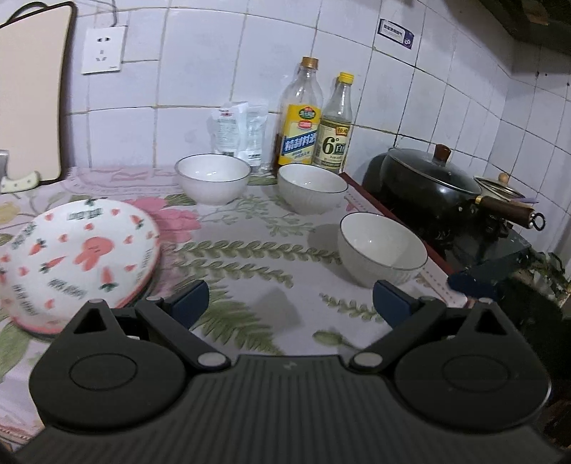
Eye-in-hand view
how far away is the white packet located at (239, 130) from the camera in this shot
49.0 centimetres
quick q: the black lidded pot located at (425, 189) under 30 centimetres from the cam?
no
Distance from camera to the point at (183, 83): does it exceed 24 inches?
no
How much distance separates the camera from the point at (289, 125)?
49.7 centimetres
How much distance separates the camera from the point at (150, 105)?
43.3 centimetres
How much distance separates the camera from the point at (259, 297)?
27.1 centimetres
